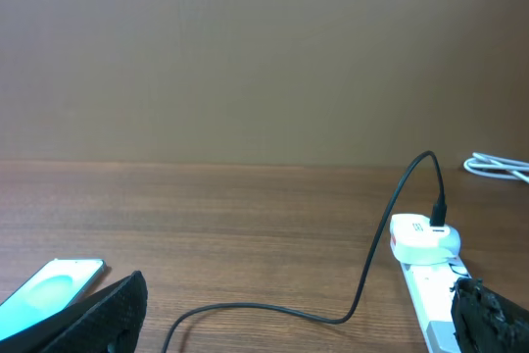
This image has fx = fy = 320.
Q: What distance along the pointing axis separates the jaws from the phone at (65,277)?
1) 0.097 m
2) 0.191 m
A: 2
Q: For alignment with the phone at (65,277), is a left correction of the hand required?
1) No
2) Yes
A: 2
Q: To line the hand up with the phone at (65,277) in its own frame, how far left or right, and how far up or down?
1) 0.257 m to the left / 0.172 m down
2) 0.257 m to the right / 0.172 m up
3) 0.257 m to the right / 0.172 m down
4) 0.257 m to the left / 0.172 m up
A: 1
